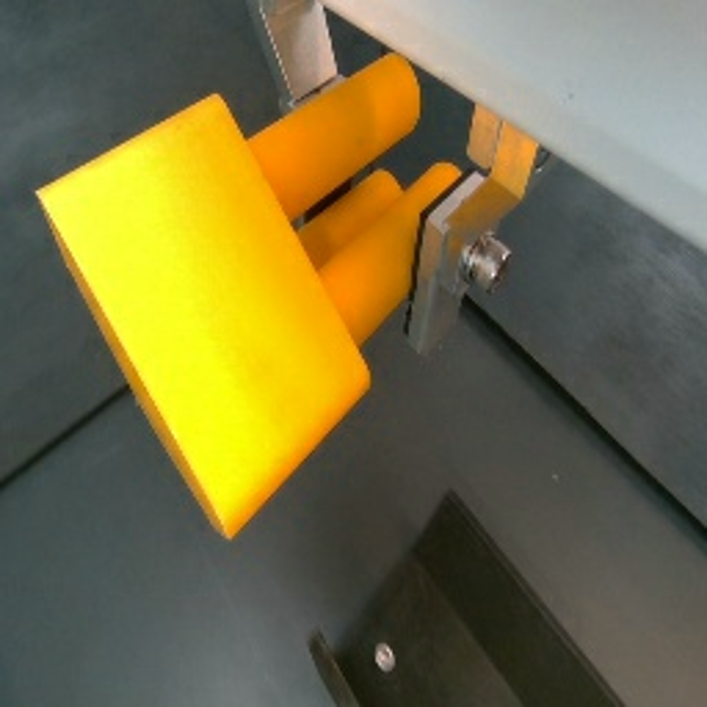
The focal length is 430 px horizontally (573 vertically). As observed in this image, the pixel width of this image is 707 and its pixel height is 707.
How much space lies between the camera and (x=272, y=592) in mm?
268

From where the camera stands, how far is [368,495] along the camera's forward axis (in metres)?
0.294

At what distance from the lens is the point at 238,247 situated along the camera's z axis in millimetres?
94

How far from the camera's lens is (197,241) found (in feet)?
0.298

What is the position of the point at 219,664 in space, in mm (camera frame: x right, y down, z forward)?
(-73, 135, 250)

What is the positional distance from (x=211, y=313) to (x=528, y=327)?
0.970 ft

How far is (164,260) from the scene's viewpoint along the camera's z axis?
3.46 inches

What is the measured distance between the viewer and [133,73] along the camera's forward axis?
0.312 meters

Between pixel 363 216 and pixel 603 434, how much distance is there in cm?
26.1

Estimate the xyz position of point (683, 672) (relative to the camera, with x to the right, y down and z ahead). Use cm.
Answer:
(19.3, 13.5, 24.6)

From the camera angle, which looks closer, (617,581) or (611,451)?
(617,581)

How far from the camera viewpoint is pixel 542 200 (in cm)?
32.8

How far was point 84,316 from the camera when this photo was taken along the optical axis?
0.311 m

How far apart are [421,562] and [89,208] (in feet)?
0.780

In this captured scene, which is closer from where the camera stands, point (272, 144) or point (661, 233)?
point (272, 144)

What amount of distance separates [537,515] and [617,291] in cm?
13.0

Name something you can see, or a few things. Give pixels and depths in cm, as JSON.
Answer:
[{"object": "screw", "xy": [385, 658], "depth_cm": 24.1}]

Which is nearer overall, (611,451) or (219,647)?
(219,647)
